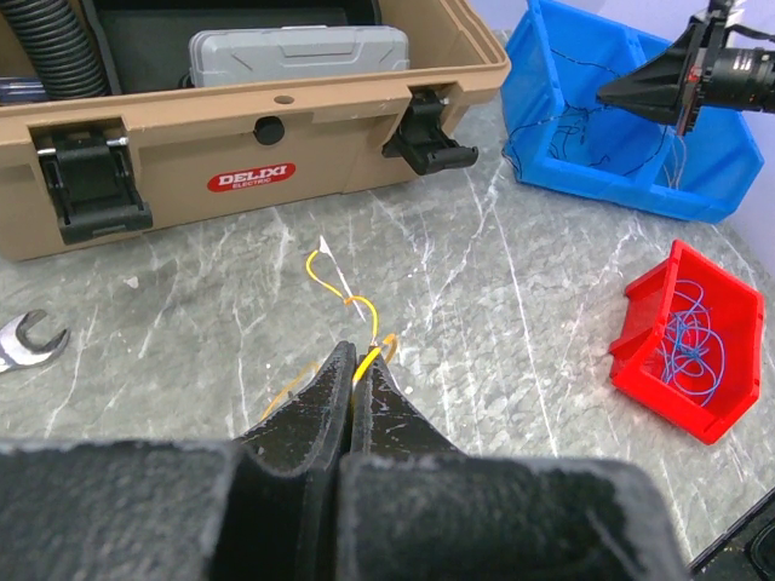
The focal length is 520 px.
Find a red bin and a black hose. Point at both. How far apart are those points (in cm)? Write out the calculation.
Red bin: pixel (735, 303), depth ≈ 58.6 cm
Black hose: pixel (46, 30), depth ≈ 37.9 cm
Gap across the image ≈ 67.7 cm
Depth gap = 58.6 - 37.9 = 20.7 cm
Straight-line distance = √(gap across the image² + depth gap²) = √(67.7² + 20.7²) = 70.8 cm
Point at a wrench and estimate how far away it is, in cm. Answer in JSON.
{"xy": [11, 354], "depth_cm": 38.8}
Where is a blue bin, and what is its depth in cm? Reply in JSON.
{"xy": [585, 150], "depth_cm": 70.8}
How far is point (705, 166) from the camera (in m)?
0.699
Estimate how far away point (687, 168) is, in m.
0.726
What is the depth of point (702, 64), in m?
0.500
